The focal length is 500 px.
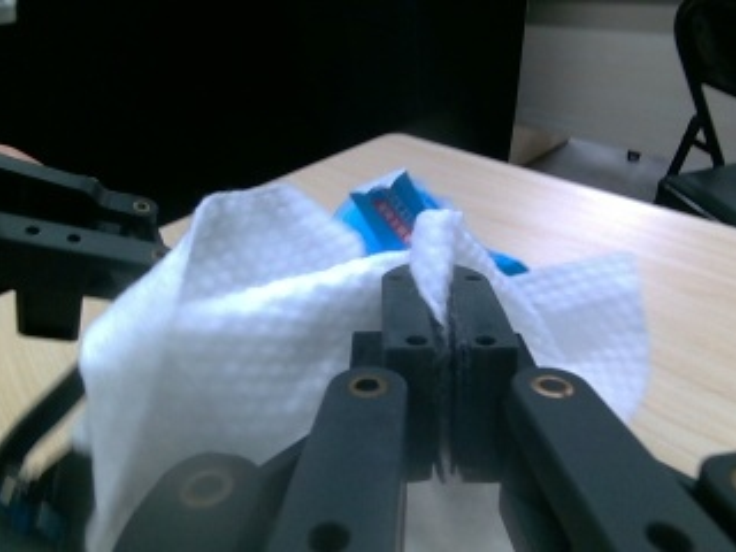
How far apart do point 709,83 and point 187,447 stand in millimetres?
1071

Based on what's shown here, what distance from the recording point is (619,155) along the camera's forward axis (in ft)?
6.433

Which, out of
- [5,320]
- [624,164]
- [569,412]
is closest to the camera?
[569,412]

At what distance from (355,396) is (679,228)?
17.63 inches

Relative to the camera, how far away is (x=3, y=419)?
33.8cm

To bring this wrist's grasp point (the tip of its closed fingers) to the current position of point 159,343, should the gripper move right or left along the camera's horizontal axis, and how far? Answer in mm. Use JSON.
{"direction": "left", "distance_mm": 50}

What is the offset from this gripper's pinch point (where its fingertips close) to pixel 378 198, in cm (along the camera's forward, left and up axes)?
(18.8, 0.7, 5.2)

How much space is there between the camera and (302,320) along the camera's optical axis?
9.5 cm

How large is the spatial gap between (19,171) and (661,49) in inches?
63.40

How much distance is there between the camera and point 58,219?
15.7 centimetres

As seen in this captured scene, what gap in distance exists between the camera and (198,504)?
5.1cm

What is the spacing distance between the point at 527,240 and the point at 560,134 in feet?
4.615

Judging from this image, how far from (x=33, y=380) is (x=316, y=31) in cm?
79.3

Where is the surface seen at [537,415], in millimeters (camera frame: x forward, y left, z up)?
(62, -21, -17)

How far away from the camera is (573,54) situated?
1507 mm

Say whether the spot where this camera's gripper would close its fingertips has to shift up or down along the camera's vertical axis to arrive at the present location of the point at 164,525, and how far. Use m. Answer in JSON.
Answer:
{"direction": "down", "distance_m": 0.018}

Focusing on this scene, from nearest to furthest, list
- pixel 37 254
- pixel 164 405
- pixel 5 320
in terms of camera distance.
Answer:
1. pixel 164 405
2. pixel 37 254
3. pixel 5 320

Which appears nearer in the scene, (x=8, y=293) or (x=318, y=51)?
(x=8, y=293)

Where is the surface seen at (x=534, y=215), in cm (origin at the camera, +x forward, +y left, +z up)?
(46.8, -15.9, 5.8)

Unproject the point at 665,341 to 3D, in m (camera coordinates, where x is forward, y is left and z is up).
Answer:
(0.316, -0.194, -0.043)

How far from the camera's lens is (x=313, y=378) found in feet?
0.314

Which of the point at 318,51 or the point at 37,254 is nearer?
the point at 37,254

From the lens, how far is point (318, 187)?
577 millimetres

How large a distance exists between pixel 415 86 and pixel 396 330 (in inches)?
43.58

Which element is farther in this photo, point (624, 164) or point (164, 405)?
point (624, 164)

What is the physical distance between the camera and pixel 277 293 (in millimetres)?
96

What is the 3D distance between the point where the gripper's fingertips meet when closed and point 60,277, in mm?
106
